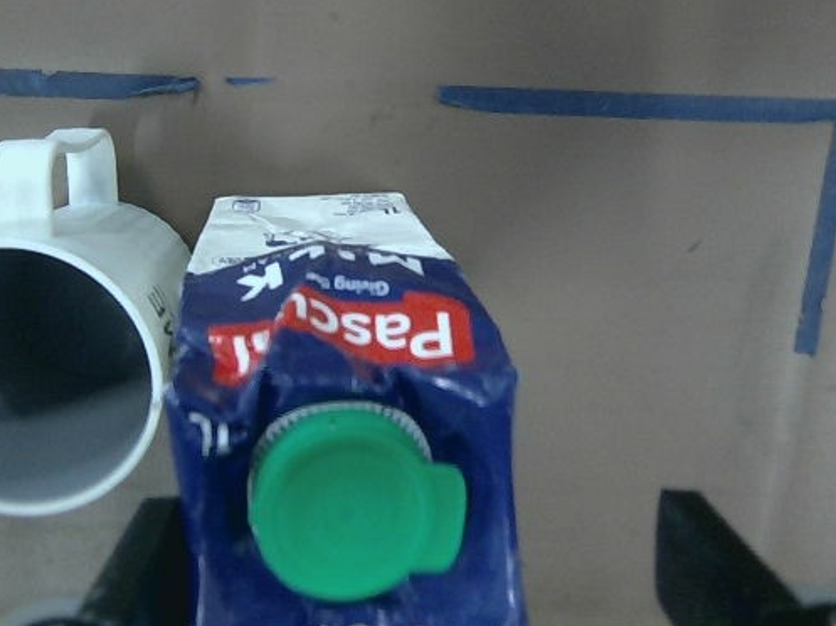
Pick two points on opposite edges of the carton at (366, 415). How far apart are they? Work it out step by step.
True size: about 5.8 cm
Edge pixels: (171, 425), (514, 409)
Apparent size = sqrt((514 - 171)^2 + (425 - 409)^2) = 343 px
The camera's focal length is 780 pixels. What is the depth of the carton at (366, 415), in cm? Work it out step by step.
Distance from the camera = focal length * true size / apparent size = 780 * 5.8 / 343 = 13.2 cm
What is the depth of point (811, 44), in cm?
30.6
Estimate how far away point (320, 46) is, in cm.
29.7
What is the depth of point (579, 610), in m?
0.356
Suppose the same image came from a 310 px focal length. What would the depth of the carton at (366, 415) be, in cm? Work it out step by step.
Distance from the camera = focal length * true size / apparent size = 310 * 5.8 / 343 = 5.2 cm
